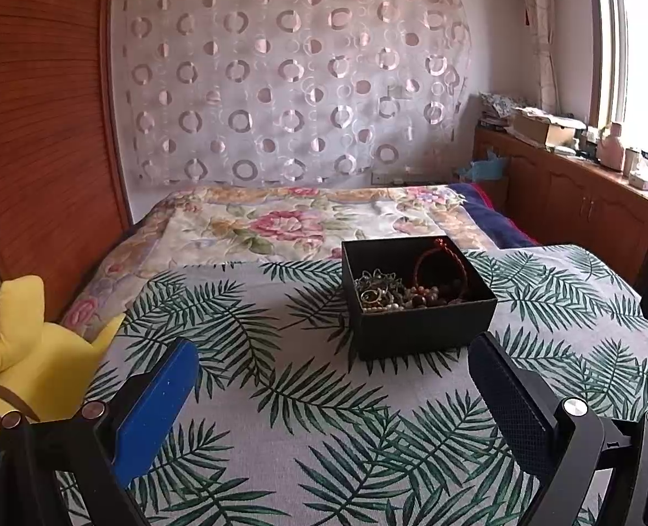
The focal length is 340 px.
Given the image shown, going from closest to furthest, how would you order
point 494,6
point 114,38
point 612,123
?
point 612,123 < point 114,38 < point 494,6

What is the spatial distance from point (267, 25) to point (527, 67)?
1735mm

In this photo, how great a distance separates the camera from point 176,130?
1875 mm

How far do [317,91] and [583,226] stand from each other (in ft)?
5.449

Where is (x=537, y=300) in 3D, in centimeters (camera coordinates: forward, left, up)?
(34.9, -25.8, -5.0)

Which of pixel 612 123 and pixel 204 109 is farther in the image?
pixel 204 109

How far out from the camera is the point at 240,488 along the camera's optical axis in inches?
7.44

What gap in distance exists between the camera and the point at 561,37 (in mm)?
1378

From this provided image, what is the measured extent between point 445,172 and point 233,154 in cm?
142.7

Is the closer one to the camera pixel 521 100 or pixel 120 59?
pixel 120 59

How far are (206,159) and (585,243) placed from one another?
2196 millimetres

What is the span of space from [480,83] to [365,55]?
0.832 meters

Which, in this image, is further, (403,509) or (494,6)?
(494,6)

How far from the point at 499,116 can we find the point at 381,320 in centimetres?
214.0

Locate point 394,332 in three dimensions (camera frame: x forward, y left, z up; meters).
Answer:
(0.276, -0.059, -0.059)

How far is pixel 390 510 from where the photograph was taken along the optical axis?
0.570 ft

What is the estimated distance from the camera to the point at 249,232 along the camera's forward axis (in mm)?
1130

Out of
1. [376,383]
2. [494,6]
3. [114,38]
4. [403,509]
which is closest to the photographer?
[403,509]

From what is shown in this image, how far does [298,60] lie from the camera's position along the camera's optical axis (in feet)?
5.754

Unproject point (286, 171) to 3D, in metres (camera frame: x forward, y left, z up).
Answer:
(2.108, 0.242, 0.586)

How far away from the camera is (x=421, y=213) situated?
129.9 centimetres

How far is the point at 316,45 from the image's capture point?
171.7 centimetres

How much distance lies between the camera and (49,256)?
70.0 cm
